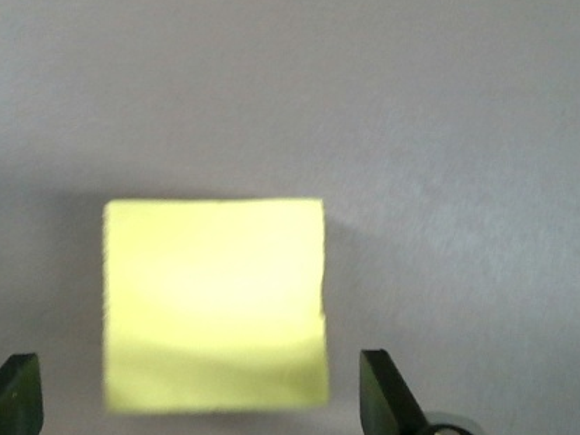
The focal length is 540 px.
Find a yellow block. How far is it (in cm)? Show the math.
Position in the image: (213, 322)
Endpoints: (105, 305), (321, 305)
Size in the image = 321 - 105 = 216 px
Physical size: about 6.2 cm
Distance from the camera = focal length * physical size / size in the image = 540 * 6.2 / 216 = 15.5 cm
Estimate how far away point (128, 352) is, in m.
0.15
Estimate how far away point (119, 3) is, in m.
0.22
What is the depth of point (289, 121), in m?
0.22
